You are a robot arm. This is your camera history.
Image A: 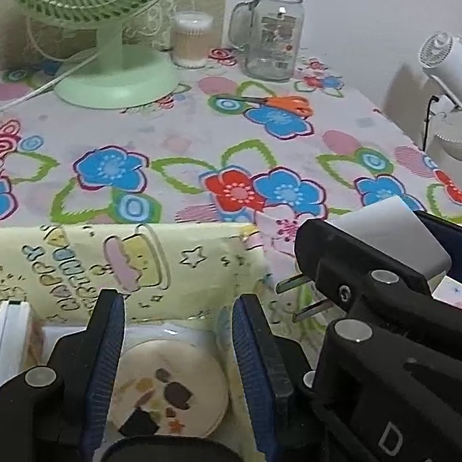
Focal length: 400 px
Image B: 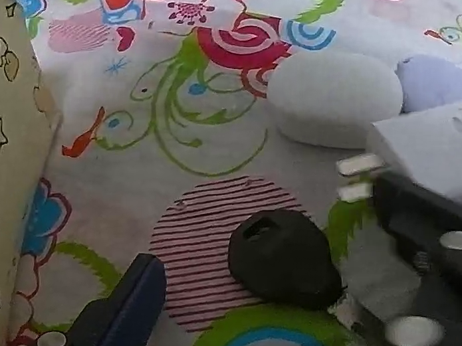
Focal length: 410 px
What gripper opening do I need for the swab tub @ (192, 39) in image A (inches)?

2.6

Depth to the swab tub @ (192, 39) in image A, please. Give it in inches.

22.1

